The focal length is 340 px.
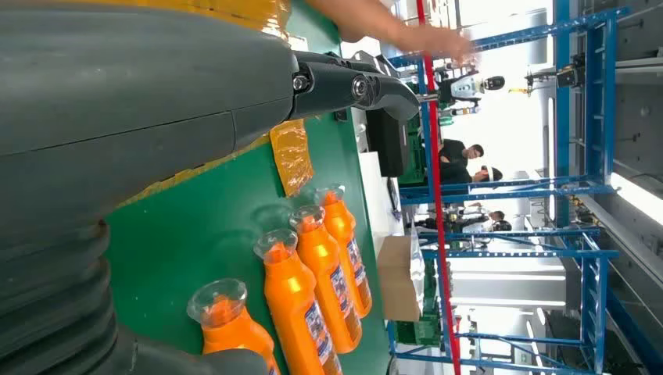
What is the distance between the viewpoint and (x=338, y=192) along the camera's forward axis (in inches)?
25.29

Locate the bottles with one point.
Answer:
[309, 287]
